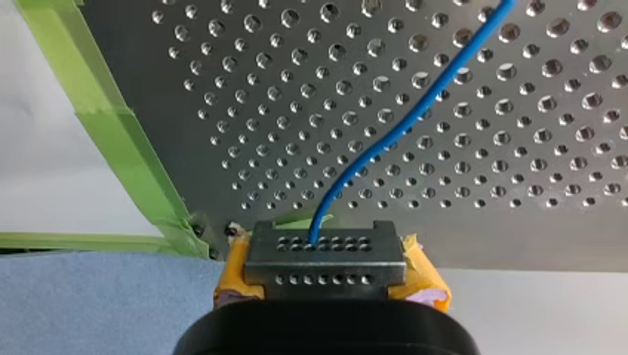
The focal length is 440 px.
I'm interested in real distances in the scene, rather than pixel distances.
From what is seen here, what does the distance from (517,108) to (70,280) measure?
0.442 meters

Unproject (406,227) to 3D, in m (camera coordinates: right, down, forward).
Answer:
(0.064, 0.026, 0.314)

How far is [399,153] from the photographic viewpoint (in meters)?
0.268

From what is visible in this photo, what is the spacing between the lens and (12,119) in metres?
0.316

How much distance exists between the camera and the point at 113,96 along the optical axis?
0.923ft

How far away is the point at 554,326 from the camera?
1.213 feet

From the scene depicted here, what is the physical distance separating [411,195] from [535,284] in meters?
0.130

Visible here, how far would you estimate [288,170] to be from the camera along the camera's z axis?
29.6cm

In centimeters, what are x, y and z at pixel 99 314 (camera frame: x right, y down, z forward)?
(-23.3, 13.4, 48.3)

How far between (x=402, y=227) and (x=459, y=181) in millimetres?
58

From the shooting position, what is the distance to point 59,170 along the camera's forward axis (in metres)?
0.346

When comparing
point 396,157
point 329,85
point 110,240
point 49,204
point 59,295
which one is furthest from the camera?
point 59,295

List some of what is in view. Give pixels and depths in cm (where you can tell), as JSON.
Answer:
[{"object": "cable", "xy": [400, 129]}, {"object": "table", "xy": [520, 184], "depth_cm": 26.7}]

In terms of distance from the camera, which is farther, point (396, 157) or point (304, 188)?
point (304, 188)

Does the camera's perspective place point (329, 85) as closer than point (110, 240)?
Yes

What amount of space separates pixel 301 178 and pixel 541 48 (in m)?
0.157

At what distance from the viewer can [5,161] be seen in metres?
0.353

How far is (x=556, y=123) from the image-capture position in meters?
0.234
